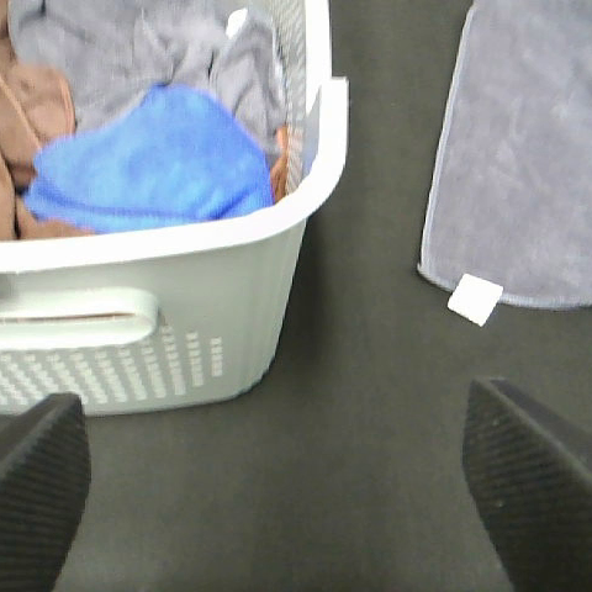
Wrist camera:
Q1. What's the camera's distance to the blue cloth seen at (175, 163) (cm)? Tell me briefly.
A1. The camera is 37.2cm from the blue cloth seen at (175, 163).

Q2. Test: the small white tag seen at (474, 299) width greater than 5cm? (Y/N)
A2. N

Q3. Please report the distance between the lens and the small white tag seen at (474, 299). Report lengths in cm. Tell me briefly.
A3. Its depth is about 40.8cm.

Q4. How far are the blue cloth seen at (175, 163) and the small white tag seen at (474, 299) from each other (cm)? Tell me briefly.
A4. About 21.5cm.

